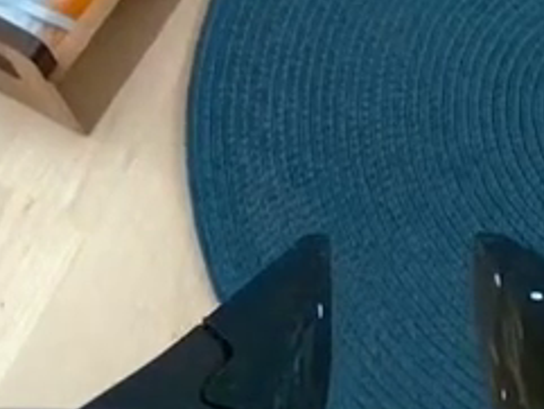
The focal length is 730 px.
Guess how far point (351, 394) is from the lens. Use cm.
approx. 27.1 cm
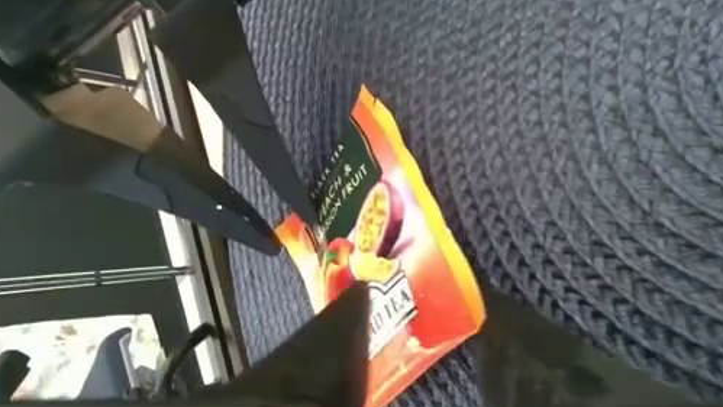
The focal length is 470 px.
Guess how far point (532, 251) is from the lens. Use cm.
approx. 10.0 cm
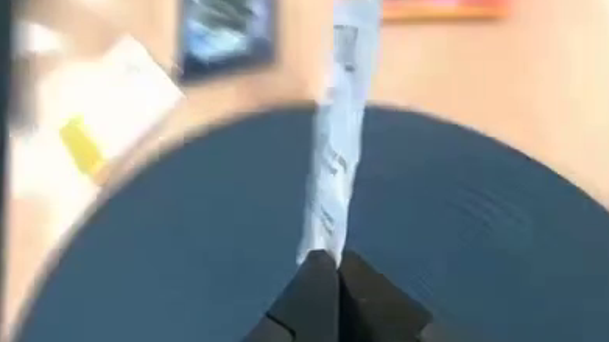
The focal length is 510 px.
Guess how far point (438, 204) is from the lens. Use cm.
approx. 22.7 cm
